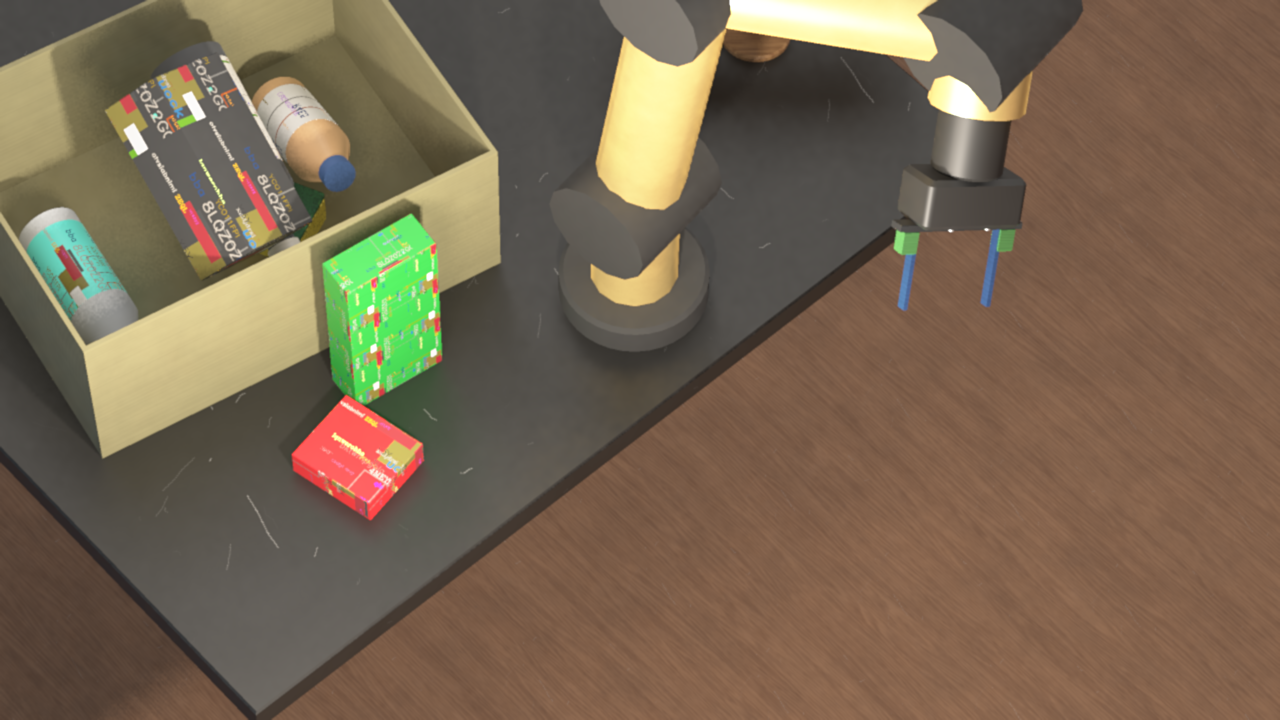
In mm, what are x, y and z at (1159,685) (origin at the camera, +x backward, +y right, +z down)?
(-4303, 529, 331)

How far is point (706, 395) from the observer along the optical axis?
4484mm

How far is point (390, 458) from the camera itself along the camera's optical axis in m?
3.643

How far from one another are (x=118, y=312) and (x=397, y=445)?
0.274 meters

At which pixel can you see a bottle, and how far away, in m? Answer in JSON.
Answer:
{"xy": [304, 133], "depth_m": 3.752}

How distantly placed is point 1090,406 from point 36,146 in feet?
4.111

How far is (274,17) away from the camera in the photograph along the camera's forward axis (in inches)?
151.37

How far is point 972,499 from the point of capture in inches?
173.99

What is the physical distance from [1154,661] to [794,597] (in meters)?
0.373

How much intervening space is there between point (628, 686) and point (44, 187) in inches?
33.81

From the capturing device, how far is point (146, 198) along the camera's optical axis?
381.7 centimetres

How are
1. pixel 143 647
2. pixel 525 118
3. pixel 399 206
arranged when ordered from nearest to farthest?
pixel 399 206
pixel 525 118
pixel 143 647

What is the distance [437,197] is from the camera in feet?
11.968

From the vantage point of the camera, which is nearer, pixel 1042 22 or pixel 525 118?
pixel 1042 22

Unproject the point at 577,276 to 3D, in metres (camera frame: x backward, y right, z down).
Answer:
(-3.739, -0.055, -0.074)

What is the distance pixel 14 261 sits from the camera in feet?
11.890

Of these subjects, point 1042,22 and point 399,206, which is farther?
point 399,206

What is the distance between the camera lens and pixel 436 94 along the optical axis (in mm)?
3714
